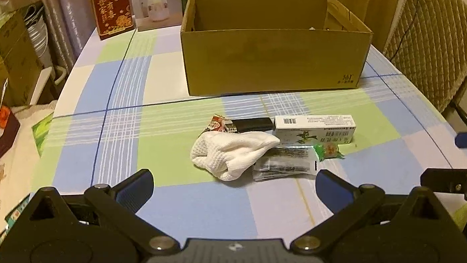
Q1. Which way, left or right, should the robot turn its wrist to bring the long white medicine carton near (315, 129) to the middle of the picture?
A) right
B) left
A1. A) right

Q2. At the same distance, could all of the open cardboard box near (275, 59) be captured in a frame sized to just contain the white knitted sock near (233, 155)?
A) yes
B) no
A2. B) no

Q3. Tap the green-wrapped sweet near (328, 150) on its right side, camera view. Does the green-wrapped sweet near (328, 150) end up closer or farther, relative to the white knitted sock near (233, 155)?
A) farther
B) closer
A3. B) closer

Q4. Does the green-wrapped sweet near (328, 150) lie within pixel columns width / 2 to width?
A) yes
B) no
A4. A) yes

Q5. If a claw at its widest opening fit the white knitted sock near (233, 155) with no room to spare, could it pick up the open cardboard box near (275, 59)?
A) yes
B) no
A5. B) no

